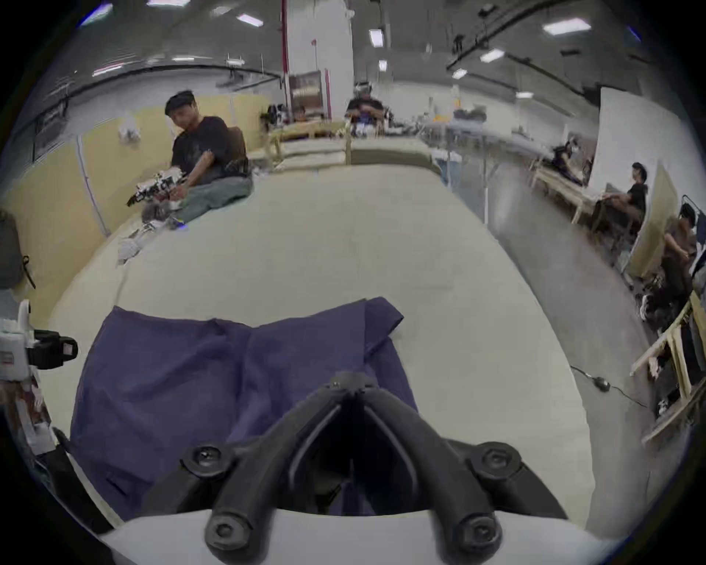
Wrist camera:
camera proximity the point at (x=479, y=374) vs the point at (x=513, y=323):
point at (x=479, y=374)
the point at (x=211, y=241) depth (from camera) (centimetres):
42.1
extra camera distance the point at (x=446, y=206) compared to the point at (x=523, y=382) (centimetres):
29.6
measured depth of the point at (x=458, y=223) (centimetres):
39.1
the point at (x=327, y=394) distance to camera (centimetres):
8.4
